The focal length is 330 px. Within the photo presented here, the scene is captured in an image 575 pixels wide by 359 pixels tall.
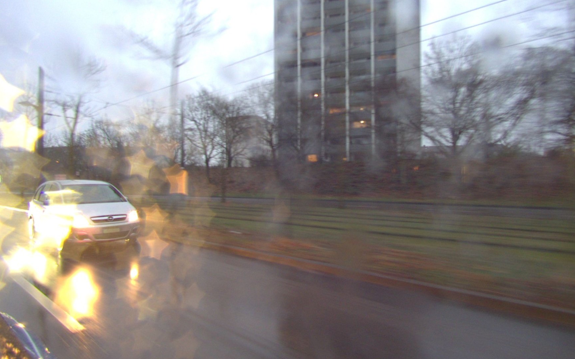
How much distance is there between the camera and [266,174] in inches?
1596

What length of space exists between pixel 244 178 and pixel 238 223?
101 feet

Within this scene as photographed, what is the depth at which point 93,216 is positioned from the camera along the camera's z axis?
822 cm

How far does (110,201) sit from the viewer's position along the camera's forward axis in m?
8.55

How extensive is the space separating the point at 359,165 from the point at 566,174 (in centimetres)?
1639

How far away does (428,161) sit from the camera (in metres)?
29.0

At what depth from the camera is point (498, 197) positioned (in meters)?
21.0

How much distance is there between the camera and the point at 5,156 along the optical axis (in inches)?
2434

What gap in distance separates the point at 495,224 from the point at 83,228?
11.7 metres

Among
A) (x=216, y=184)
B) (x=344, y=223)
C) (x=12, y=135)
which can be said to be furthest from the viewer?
(x=216, y=184)

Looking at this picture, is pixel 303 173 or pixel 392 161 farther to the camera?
pixel 303 173

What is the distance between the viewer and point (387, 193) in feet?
87.4

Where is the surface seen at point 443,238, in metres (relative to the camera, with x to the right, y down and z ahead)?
(3.65, 1.35, 7.65)

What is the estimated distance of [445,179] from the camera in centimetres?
2533

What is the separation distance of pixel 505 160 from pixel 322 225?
69.3ft

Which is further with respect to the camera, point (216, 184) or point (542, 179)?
point (216, 184)

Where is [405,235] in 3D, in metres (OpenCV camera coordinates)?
(2.96, 1.37, 8.24)

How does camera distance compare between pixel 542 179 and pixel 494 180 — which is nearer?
pixel 542 179

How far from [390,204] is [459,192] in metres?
4.98

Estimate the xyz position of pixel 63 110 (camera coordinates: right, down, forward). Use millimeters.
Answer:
(-11953, -3587, 17865)

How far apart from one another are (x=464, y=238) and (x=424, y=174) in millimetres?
20791

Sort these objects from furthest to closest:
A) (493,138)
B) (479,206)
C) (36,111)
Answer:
(493,138), (36,111), (479,206)

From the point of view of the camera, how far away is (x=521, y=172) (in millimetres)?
22737
